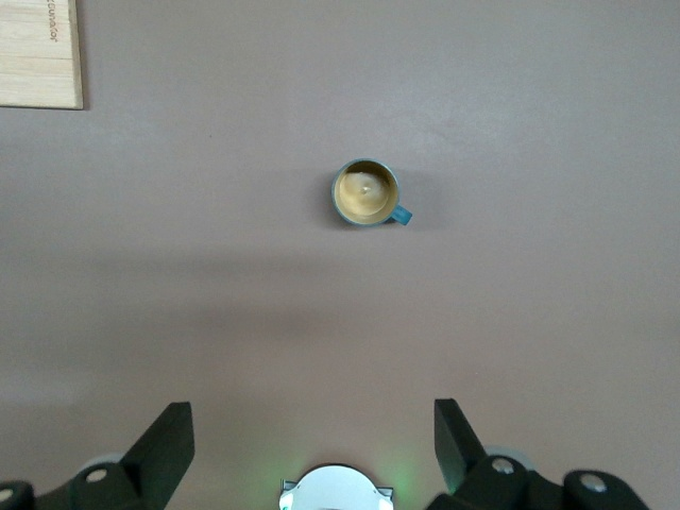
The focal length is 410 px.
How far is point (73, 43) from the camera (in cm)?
55.7
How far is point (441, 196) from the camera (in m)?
0.59
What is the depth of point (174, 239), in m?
0.62
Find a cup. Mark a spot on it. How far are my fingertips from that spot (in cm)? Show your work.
Where the fingertips would meet: at (315, 406), depth: about 16.4 cm
Cup: at (364, 190), depth: about 59.1 cm
Ahead = object depth - fingertip depth = 59.1 - 16.4 = 42.7 cm
Right of the fingertips: about 4.3 cm
Down from the fingertips: about -15.4 cm
Distance = sqrt(ahead^2 + right^2 + down^2) = sqrt(42.7^2 + 4.3^2 + (-15.4)^2) = 45.6 cm
